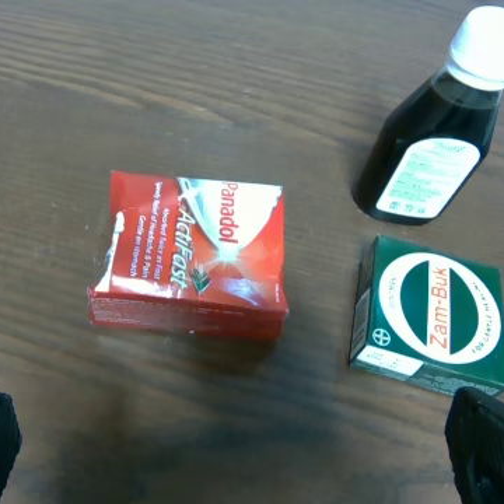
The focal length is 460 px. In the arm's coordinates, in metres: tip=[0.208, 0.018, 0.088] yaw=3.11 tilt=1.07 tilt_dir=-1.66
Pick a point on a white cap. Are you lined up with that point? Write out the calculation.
White cap: at (496, 39)
Where the gripper would land if it went straight down: (190, 486)
Error right in the picture ≈ 0.107 m
Error up in the picture ≈ 0.145 m
Picture right, in the arm's axes = (cos(yaw), sin(yaw)) = (cos(3.11), sin(3.11)) = (-1.000, 0.032)
Picture up, in the arm's axes = (-sin(yaw), cos(yaw)) = (-0.032, -1.000)
Move = error right · picture right + error up · picture up = 0.107 · (-1.000, 0.032) + 0.145 · (-0.032, -1.000) = (-0.112, -0.142) m
Goal = tip + move = (0.208, 0.018) + (-0.112, -0.142) = (0.096, -0.124) m
Distance to move = √((-0.112)² + (-0.142)²) = 0.181 m
Lined up (within 0.02 m)? 0.181 ≥ 0.02, so no
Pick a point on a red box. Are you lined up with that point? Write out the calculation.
Red box: at (192, 280)
Where the gripper would land if it went straight down: (190, 486)
Error right in the picture ≈ -0.005 m
Error up in the picture ≈ 0.073 m
Picture right, in the arm's axes = (cos(yaw), sin(yaw)) = (cos(3.11), sin(3.11)) = (-1.000, 0.032)
Picture up, in the arm's axes = (-sin(yaw), cos(yaw)) = (-0.032, -1.000)
Move = error right · picture right + error up · picture up = -0.005 · (-1.000, 0.032) + 0.073 · (-0.032, -1.000) = (0.003, -0.073) m
Goal = tip + move = (0.208, 0.018) + (0.003, -0.073) = (0.211, -0.055) m
Distance to move = √(0.003² + (-0.073)²) = 0.073 m
Lined up (within 0.02 m)? 0.073 ≥ 0.02, so no
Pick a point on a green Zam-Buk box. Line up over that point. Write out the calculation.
Green Zam-Buk box: at (429, 322)
Where the gripper would land if it went straight down: (190, 486)
Error right in the picture ≈ 0.099 m
Error up in the picture ≈ 0.062 m
Picture right, in the arm's axes = (cos(yaw), sin(yaw)) = (cos(3.11), sin(3.11)) = (-1.000, 0.032)
Picture up, in the arm's axes = (-sin(yaw), cos(yaw)) = (-0.032, -1.000)
Move = error right · picture right + error up · picture up = 0.099 · (-1.000, 0.032) + 0.062 · (-0.032, -1.000) = (-0.101, -0.059) m
Goal = tip + move = (0.208, 0.018) + (-0.101, -0.059) = (0.107, -0.041) m
Distance to move = √((-0.101)² + (-0.059)²) = 0.117 m
Lined up before the move (within 0.02 m)? 0.117 ≥ 0.02, so no
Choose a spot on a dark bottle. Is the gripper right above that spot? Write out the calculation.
Dark bottle: at (434, 139)
Where the gripper would land if it went straight down: (190, 486)
Error right in the picture ≈ 0.103 m
Error up in the picture ≈ 0.137 m
Picture right, in the arm's axes = (cos(yaw), sin(yaw)) = (cos(3.11), sin(3.11)) = (-1.000, 0.032)
Picture up, in the arm's axes = (-sin(yaw), cos(yaw)) = (-0.032, -1.000)
Move = error right · picture right + error up · picture up = 0.103 · (-1.000, 0.032) + 0.137 · (-0.032, -1.000) = (-0.107, -0.134) m
Goal = tip + move = (0.208, 0.018) + (-0.107, -0.134) = (0.101, -0.116) m
Distance to move = √((-0.107)² + (-0.134)²) = 0.171 m
Lined up (within 0.02 m)? 0.171 ≥ 0.02, so no
